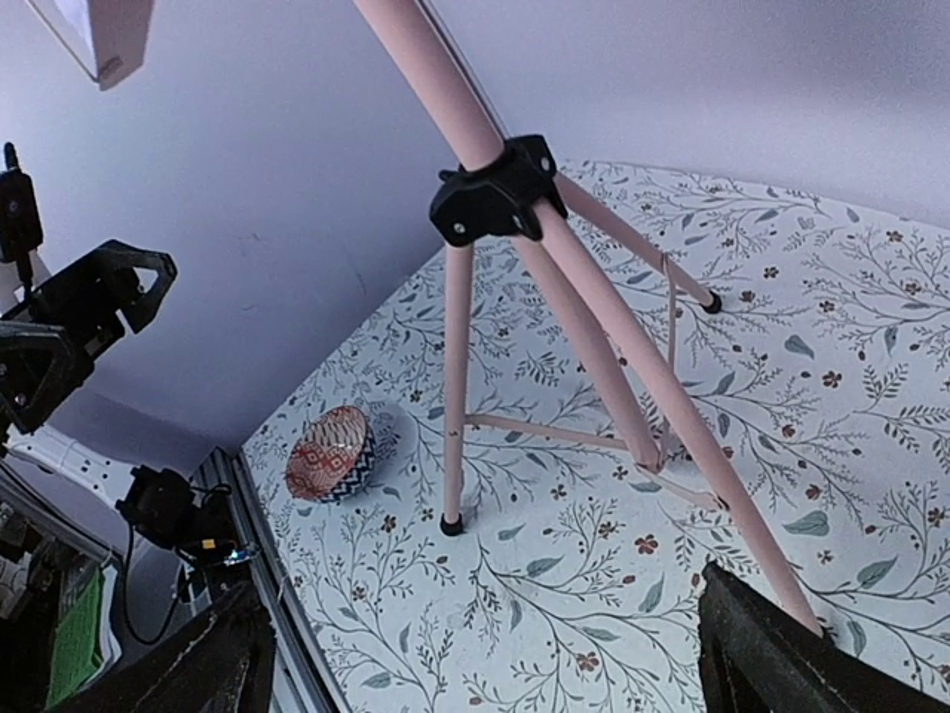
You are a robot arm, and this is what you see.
[request] Does steering the gripper right carry it toward the slanting leg at (710, 303)?
[reply] yes
[request] fingertips short of the pink tripod music stand at (472, 141) after moving the gripper 30 cm forward?
[reply] no
[request] Vertical direction only, in the image: which way is the pink tripod music stand at (472, 141) from the slanting leg at (710, 303), up or down?
[reply] up
